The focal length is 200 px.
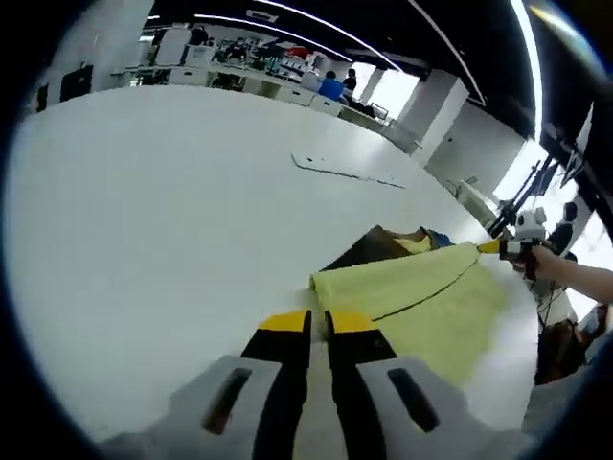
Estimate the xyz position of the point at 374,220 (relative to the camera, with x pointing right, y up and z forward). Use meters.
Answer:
(0.080, 0.007, 0.271)

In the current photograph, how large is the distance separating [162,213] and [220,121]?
29.0cm

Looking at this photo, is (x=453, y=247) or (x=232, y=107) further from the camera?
(x=232, y=107)

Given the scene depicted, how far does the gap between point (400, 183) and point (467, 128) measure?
4.917 metres

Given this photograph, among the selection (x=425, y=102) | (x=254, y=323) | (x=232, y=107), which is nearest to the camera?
(x=254, y=323)

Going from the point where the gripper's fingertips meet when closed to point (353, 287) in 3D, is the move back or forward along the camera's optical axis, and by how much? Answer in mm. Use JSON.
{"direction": "forward", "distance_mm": 32}

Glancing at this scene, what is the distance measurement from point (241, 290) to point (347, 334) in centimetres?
8.5

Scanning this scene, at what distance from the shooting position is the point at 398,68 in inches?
154.55

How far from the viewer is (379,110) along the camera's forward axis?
3633 millimetres

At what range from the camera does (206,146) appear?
254 millimetres

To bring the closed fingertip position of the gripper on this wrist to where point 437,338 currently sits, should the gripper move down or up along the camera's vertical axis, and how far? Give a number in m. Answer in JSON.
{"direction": "down", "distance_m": 0.058}

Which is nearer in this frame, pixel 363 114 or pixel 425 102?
pixel 363 114

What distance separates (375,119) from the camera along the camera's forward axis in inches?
95.57

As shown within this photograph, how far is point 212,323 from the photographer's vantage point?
106mm

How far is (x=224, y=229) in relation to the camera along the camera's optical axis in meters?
0.165

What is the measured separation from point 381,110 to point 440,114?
49.59 inches

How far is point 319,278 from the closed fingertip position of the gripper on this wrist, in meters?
0.030

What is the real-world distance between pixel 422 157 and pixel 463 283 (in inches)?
169.46

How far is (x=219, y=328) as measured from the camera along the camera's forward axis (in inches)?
4.17

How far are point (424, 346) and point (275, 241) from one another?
0.167 m

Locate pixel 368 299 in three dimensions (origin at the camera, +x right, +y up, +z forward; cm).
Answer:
(4.0, -5.7, 14.4)

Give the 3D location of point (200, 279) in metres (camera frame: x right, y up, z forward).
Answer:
(-0.082, -0.038, 0.124)

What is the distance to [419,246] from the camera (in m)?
0.259

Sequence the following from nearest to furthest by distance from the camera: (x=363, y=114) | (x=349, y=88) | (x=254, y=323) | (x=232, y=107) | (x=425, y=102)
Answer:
(x=254, y=323)
(x=232, y=107)
(x=363, y=114)
(x=425, y=102)
(x=349, y=88)

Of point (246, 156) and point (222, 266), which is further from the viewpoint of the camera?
point (246, 156)

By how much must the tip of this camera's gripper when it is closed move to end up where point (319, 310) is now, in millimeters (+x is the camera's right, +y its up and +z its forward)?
(5, -13, 17)

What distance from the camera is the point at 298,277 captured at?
160mm
